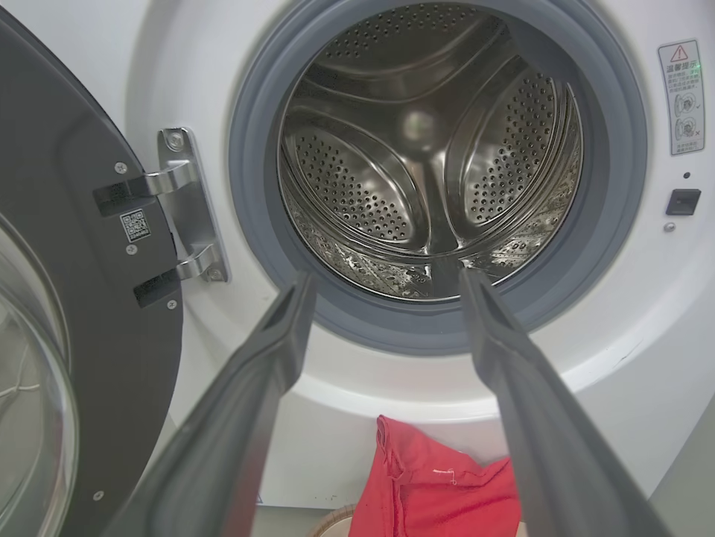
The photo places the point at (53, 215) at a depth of 231 millimeters.
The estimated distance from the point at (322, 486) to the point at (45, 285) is 418 millimeters.
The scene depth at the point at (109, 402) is 286 millimeters.
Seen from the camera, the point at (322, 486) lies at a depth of 506 millimeters.
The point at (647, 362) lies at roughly 328 millimeters from the camera.
